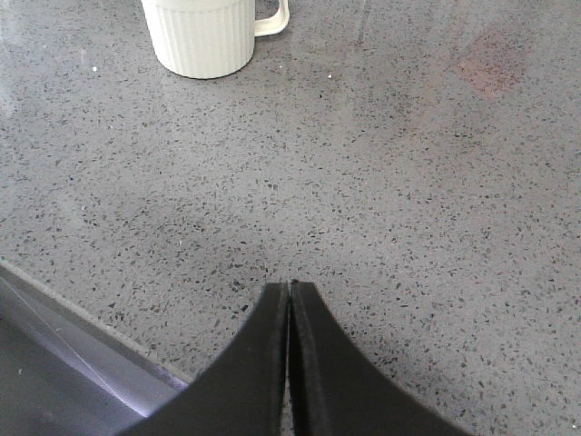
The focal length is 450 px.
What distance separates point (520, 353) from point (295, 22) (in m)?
0.301

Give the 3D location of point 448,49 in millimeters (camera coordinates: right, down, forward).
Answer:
(132, -130, 370)

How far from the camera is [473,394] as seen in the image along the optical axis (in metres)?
0.209

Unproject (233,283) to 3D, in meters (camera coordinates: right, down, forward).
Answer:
(-0.029, 0.041, 0.238)

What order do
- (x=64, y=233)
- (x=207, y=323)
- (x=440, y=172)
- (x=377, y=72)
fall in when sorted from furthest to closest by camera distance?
(x=377, y=72)
(x=440, y=172)
(x=64, y=233)
(x=207, y=323)

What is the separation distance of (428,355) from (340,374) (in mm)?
164

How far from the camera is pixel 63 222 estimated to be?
0.843ft

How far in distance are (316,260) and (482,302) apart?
0.294 ft

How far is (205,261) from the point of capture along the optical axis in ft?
0.805

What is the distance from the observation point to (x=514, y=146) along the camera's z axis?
1.007 feet

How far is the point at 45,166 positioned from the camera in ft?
0.916

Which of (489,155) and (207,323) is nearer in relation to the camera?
(207,323)

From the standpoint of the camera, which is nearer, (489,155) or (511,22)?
(489,155)

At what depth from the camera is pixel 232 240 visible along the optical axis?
25.4cm

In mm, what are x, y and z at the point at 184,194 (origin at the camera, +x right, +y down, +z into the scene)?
(-62, -8, 271)

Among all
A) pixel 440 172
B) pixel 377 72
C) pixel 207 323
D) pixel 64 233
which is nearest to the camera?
pixel 207 323

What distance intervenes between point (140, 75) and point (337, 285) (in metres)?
0.215

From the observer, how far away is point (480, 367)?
21.6cm

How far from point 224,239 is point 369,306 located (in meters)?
0.088

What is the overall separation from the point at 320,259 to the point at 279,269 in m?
0.024

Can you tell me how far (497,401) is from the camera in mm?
207

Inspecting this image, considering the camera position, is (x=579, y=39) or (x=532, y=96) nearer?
(x=532, y=96)

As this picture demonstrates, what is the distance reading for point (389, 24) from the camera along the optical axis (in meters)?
0.389
